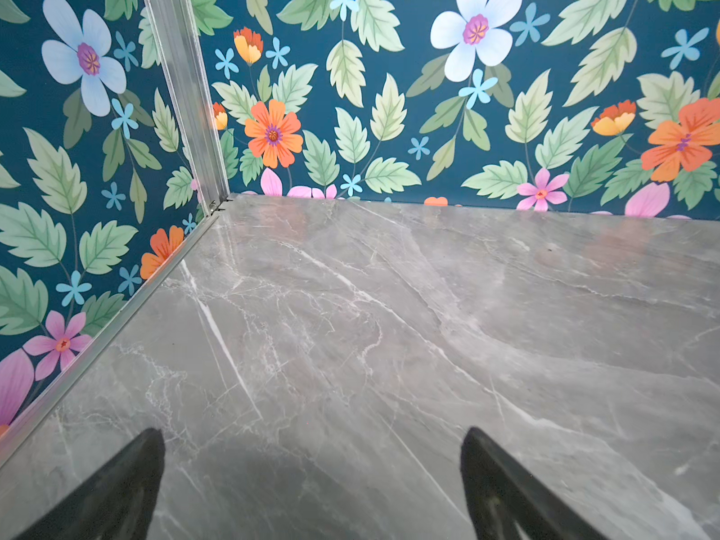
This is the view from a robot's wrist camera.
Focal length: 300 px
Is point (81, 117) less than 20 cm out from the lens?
no
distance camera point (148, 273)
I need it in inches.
The depth is 13.5 in.
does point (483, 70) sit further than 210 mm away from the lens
yes
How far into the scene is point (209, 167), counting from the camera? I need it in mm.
I'd say 434 mm.
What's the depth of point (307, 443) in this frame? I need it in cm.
18.3 cm.
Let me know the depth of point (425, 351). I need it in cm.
I'd estimate 24.3 cm.
